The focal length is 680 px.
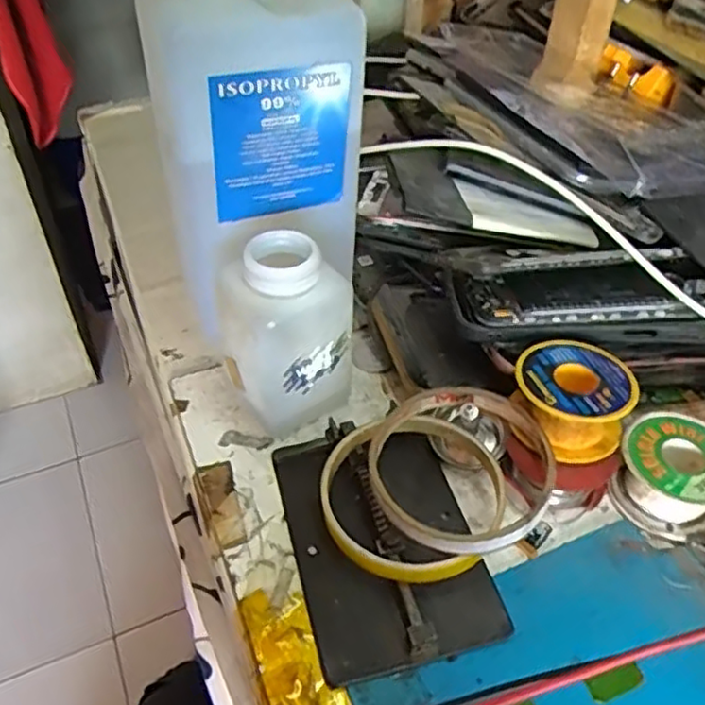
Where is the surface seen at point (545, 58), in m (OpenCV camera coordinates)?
(0.125, -0.191, 0.441)

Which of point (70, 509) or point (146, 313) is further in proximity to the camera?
point (70, 509)

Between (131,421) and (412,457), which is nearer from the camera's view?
(412,457)

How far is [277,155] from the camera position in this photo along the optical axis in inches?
12.81

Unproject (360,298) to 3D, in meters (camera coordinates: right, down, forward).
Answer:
(0.005, -0.033, 0.410)

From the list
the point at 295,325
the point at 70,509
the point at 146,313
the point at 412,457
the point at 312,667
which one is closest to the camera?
the point at 312,667

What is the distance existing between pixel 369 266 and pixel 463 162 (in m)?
0.09

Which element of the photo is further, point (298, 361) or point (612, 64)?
point (612, 64)

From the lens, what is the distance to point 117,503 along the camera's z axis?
4.795 feet

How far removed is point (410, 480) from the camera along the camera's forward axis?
0.33m

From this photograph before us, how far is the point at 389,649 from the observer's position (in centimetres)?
27.2

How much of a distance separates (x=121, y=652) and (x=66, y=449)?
499 millimetres

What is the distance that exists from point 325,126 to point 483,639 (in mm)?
240

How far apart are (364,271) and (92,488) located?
1.23m

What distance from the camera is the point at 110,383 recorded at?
163.2cm

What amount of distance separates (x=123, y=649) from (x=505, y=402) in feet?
3.55

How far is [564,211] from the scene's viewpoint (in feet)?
1.25

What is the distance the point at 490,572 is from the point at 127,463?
51.80 inches

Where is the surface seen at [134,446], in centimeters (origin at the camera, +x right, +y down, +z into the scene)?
(-48.4, 20.9, 151.1)

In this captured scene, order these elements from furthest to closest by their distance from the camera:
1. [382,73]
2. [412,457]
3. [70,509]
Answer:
[70,509]
[382,73]
[412,457]

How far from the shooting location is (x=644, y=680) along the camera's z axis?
267 mm

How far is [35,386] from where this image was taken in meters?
1.58

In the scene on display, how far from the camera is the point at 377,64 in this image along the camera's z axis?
54.2 cm
